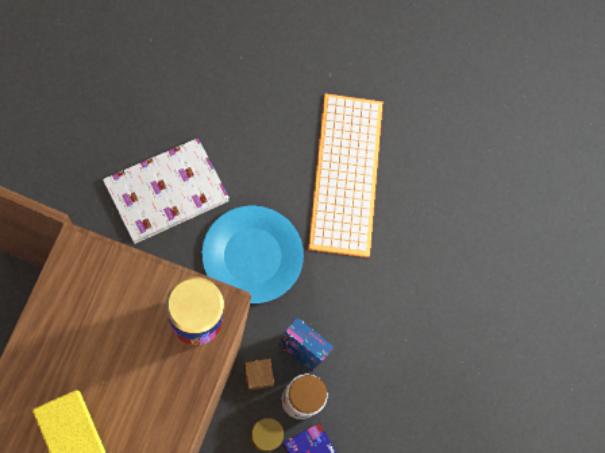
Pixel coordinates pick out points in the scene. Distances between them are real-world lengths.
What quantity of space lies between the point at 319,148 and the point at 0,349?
77.6 centimetres

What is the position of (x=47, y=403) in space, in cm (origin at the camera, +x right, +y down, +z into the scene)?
(-33.8, 23.5, 106.5)

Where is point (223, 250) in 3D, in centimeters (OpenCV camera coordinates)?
(-16.5, 4.9, 169.3)

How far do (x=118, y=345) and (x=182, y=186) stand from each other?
636 mm

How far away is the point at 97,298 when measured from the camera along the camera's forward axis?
3.734 feet

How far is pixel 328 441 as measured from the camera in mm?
1579

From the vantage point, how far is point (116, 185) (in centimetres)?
169.2

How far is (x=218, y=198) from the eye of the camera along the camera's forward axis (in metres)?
1.71

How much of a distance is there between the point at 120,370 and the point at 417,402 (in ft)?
2.44

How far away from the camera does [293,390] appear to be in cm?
149.3

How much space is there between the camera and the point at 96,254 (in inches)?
45.53

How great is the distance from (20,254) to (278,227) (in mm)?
519

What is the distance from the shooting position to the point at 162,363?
1122mm

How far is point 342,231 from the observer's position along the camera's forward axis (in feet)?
5.66

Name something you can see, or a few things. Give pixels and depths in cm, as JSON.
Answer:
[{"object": "sponge", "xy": [69, 433], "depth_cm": 105.7}, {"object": "plate", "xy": [254, 252], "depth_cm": 170.0}, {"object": "block", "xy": [258, 374], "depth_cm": 158.0}, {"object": "book", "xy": [166, 190], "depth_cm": 170.1}]
